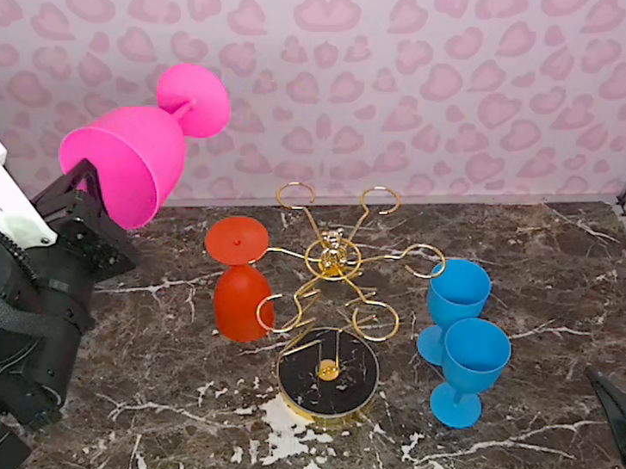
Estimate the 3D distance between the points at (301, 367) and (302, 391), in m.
0.039
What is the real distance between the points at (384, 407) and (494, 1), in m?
0.631
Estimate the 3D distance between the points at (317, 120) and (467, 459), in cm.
60.5
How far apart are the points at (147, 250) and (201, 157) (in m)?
0.199
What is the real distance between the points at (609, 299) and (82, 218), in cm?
94.7
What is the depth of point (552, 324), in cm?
105.1
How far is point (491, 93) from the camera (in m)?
1.090
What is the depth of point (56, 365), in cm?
40.5
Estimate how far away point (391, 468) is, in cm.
90.4
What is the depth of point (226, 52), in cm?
102.9
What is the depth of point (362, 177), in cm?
123.1
